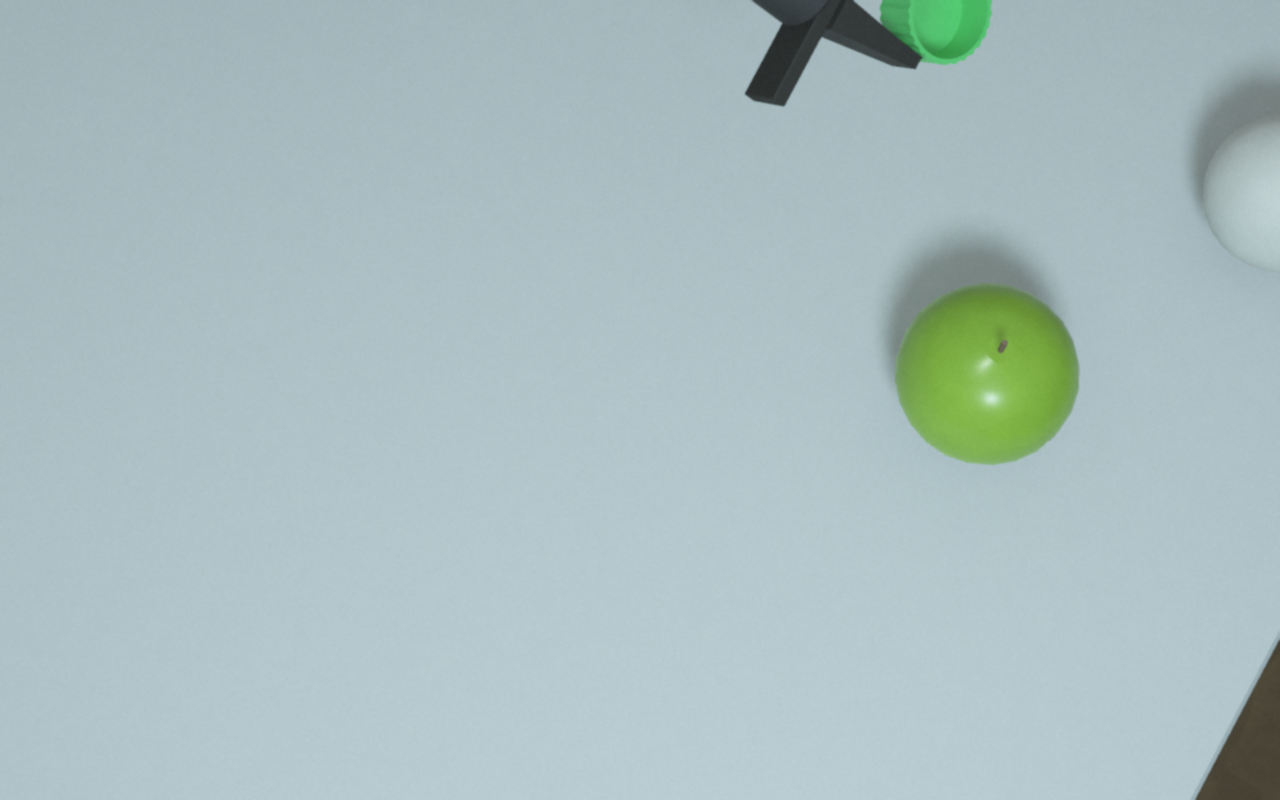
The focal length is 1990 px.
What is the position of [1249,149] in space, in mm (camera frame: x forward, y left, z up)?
(815, -250, 103)

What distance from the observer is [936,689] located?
0.815 meters

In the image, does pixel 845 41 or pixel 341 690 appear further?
pixel 341 690

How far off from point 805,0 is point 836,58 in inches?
7.60

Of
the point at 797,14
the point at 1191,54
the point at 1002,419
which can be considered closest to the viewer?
the point at 797,14

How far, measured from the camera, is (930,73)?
88.7cm

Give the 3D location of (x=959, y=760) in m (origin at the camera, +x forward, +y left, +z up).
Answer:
(0.807, -0.130, -0.146)

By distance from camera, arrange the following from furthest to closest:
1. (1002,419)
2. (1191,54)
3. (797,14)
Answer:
(1191,54), (1002,419), (797,14)

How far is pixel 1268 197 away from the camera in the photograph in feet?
2.645

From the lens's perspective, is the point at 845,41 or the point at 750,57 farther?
the point at 750,57

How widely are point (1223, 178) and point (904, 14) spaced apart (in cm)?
17.7

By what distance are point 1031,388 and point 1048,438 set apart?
0.030 meters

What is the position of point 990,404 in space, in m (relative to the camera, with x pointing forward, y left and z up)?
(0.781, -0.138, -0.002)

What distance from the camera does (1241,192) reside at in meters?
0.813

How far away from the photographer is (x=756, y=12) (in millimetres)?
895

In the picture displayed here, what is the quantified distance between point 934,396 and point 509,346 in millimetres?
186

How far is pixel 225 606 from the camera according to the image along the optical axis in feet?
2.710

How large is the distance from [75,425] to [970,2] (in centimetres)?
41.0

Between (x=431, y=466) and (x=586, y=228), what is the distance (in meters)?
0.125

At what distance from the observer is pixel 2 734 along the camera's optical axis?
81.3 centimetres

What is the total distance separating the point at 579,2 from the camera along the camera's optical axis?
897mm

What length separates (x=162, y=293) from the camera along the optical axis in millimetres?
862
